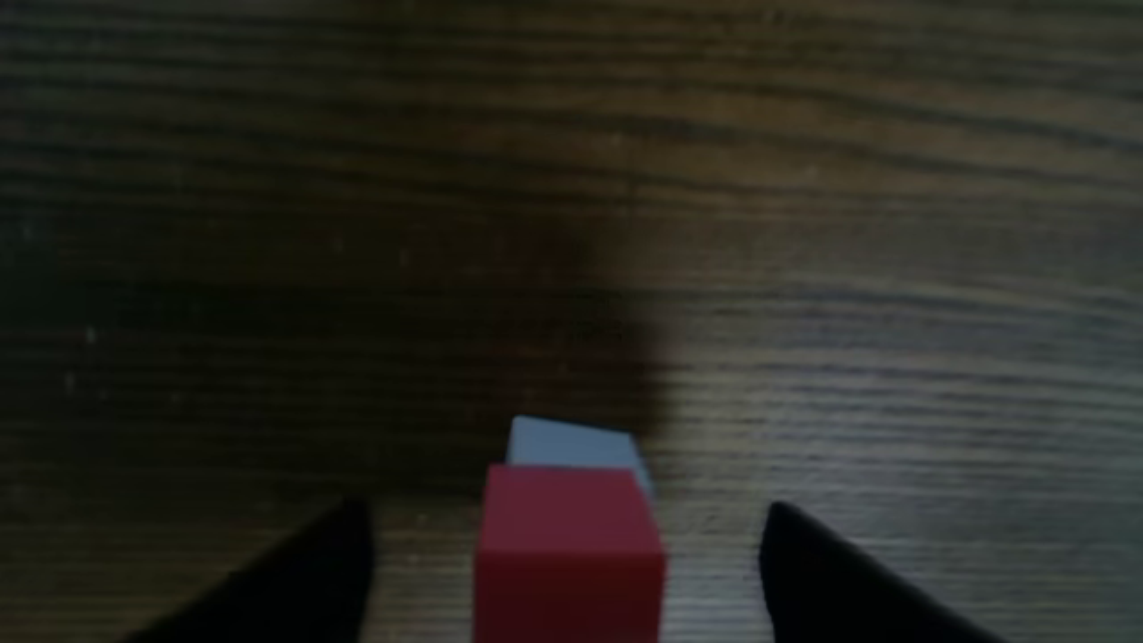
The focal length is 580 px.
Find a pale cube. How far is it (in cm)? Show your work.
Location: (572, 443)
Endpoints: (510, 435), (646, 466)
Apparent size = √((646 - 510)² + (466 - 435)²) = 139 px
True size ≈ 3.0 cm
Distance = focal length · true size / apparent size = 580 · 3.0 / 139 = 12.5 cm
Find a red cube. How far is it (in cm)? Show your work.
Location: (570, 554)
Endpoints: (475, 553), (663, 553)
Apparent size = 663 - 475 = 188 px
True size ≈ 2.3 cm
Distance = focal length · true size / apparent size = 580 · 2.3 / 188 = 7.1 cm
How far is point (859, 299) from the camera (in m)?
0.13
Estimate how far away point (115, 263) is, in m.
0.11
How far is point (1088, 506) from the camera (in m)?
0.14
